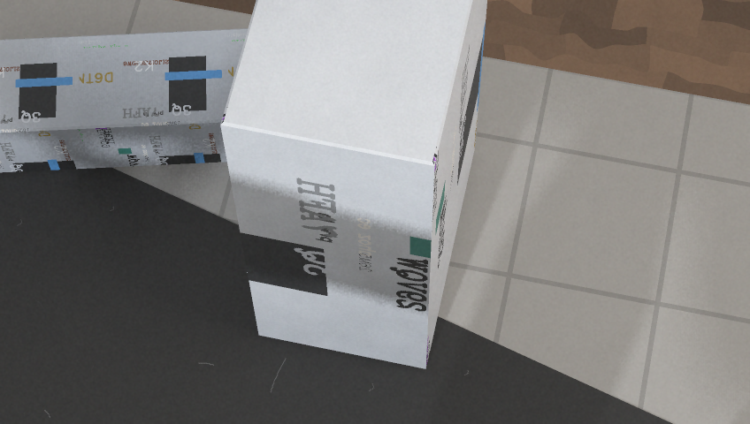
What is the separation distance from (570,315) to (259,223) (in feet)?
0.500

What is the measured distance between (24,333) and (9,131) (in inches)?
3.00

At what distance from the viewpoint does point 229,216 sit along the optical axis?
724 millimetres

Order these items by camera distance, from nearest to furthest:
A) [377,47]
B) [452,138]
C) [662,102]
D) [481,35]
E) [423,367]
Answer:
[377,47], [452,138], [481,35], [423,367], [662,102]

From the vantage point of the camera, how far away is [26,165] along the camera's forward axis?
0.728 metres

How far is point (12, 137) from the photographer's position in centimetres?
70.6

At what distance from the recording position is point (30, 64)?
71.3 centimetres

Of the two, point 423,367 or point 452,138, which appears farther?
point 423,367

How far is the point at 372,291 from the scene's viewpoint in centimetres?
63.9

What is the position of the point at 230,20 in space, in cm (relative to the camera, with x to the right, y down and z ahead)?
(-5.9, -7.8, 76.1)

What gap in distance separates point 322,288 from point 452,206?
56 mm

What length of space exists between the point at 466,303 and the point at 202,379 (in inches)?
4.05

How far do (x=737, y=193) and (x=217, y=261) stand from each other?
0.202 m

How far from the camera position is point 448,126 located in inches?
22.38

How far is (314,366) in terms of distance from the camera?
2.289ft

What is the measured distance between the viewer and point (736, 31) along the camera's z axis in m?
1.795

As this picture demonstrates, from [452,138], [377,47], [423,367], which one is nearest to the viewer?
[377,47]

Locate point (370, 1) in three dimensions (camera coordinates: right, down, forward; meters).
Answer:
(-0.001, -0.063, 0.564)

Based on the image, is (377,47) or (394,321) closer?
(377,47)

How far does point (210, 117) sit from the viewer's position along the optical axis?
2.307 feet

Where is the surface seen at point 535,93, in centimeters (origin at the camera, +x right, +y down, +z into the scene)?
(6.4, -4.7, 74.6)

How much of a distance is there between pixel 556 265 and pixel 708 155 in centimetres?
7.7

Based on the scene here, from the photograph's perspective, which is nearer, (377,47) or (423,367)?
(377,47)
